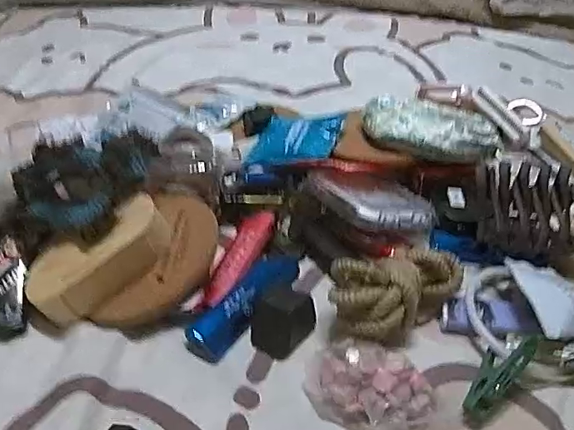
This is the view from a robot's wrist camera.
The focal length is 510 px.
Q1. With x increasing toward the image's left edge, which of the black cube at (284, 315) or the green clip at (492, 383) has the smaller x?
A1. the green clip

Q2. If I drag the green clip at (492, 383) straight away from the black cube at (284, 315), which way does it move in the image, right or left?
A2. right

